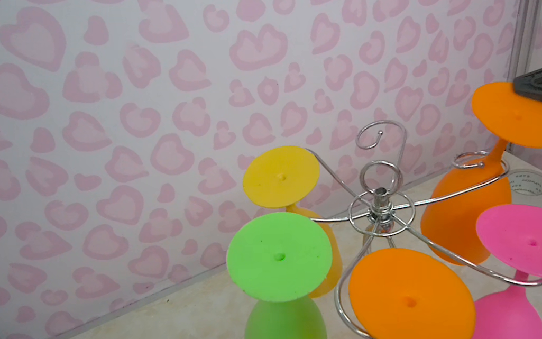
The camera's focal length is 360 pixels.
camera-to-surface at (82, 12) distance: 21.3 in
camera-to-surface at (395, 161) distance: 32.0 in
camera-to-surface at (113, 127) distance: 24.0 in
